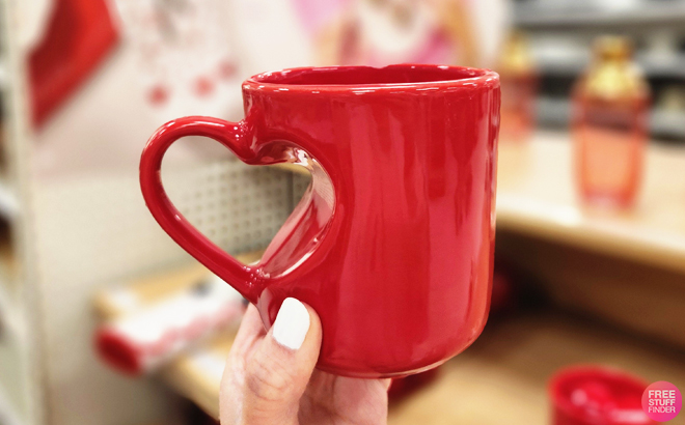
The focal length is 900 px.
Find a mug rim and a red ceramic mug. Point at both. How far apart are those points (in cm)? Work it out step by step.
Mug rim: pixel (361, 88), depth ≈ 29.1 cm
Red ceramic mug: pixel (364, 205), depth ≈ 29.9 cm
Offset in the image plane ≈ 3.8 cm
Depth offset = 29.9 − 29.1 = 0.8 cm
Distance = √(offset in the image plane² + depth offset²) = √(3.8² + 0.8²) = 3.9 cm
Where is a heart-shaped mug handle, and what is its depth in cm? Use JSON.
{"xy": [175, 218], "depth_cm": 32.0}
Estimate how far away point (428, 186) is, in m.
0.299
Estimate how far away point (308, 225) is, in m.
0.318
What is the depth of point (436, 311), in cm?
31.1
